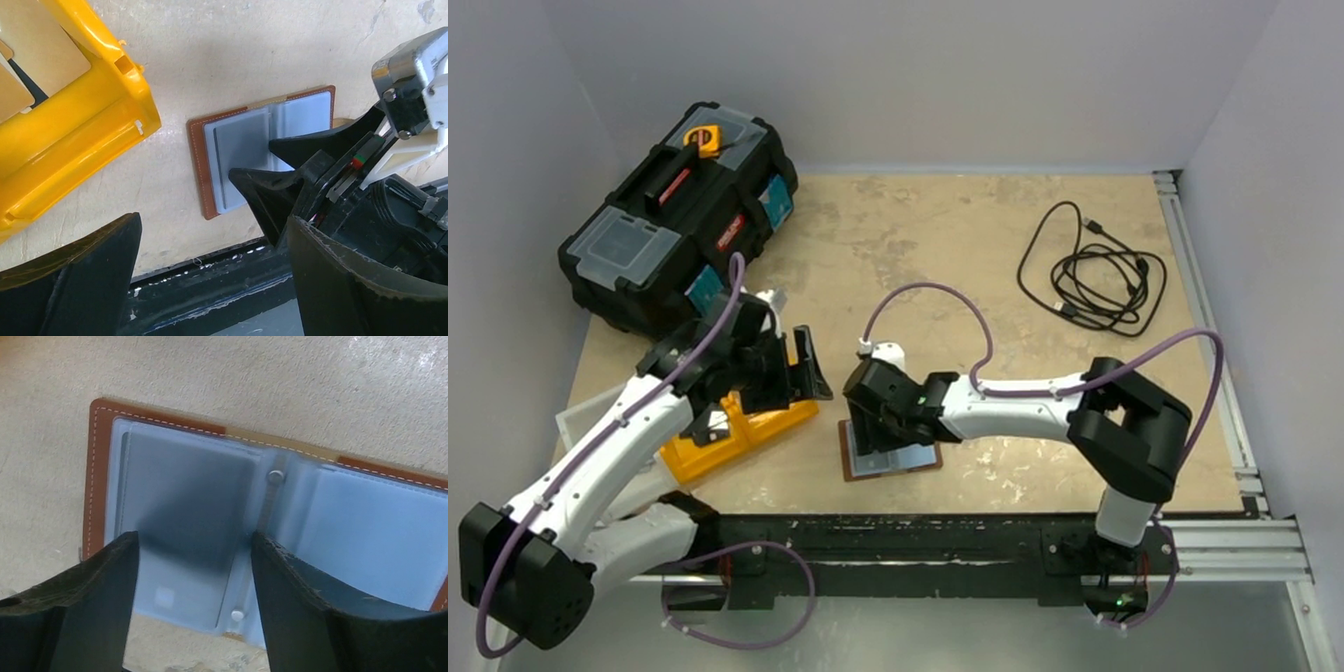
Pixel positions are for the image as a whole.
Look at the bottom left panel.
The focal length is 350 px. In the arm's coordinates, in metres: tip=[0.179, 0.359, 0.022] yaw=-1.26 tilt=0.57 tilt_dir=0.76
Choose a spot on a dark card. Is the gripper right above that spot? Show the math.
Dark card: pixel (190, 485)
Where the gripper would land: (198, 539)
Offset right in the picture ≈ -0.003 m
Offset up in the picture ≈ 0.024 m
Picture right, in the arm's axes = (cos(yaw), sin(yaw)) = (cos(-1.26), sin(-1.26)) = (0.306, -0.952)
Picture up, in the arm's axes = (-sin(yaw), cos(yaw)) = (0.952, 0.306)
Move = offset right × picture right + offset up × picture up = -0.003 × (0.306, -0.952) + 0.024 × (0.952, 0.306) = (0.022, 0.010) m
New position = tip + move = (0.179, 0.359) + (0.022, 0.010) = (0.201, 0.369) m
Distance to move = √(0.022² + 0.010²) = 0.024 m
Lined up (within 0.02 m)? 0.024 ≥ 0.02, so no
